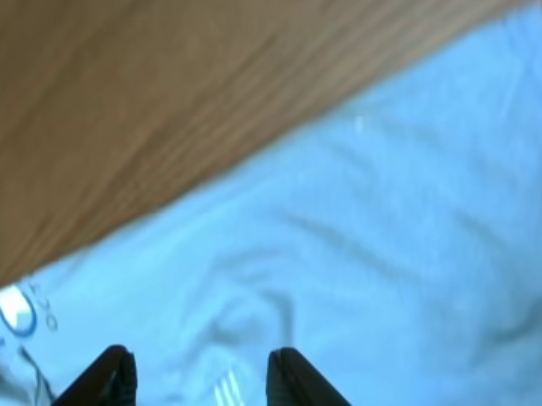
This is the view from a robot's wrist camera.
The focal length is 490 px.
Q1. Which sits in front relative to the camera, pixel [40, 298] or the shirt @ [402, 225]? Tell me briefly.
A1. The shirt @ [402, 225] is in front.

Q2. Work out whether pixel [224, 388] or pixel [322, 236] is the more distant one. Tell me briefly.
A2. It's pixel [224, 388].

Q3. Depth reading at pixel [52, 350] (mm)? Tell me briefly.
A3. 430 millimetres from the camera.

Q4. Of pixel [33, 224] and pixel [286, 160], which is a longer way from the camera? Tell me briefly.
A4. Pixel [33, 224] is further away.

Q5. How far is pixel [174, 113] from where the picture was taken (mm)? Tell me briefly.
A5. Roughly 342 millimetres.

